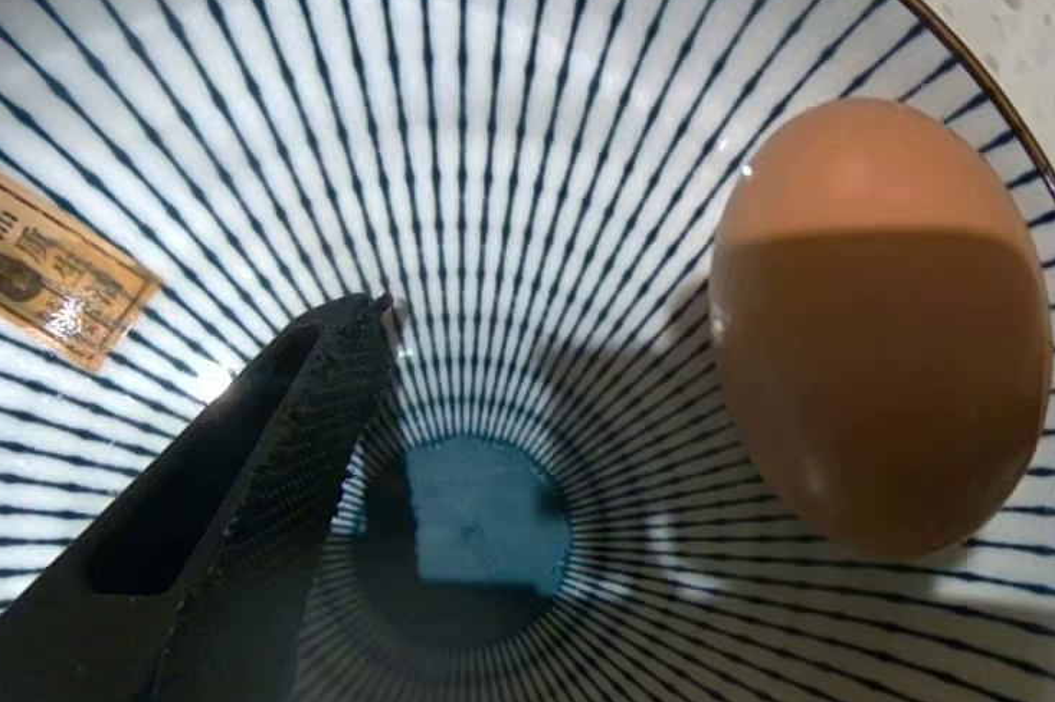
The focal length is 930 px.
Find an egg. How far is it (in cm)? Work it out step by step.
Pixel: (878, 295)
Edges: (848, 99), (913, 556)
Apparent span = √((913 - 848)² + (556 - 99)²) = 462 px
Real span ≈ 5.8 cm
Distance from the camera = focal length · real span / apparent span = 930 · 5.8 / 462 = 11.7 cm
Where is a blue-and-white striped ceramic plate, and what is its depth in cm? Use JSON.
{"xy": [423, 89], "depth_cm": 12.4}
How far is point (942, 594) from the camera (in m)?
0.14
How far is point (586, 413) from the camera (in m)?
0.14
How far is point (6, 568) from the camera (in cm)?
11.7
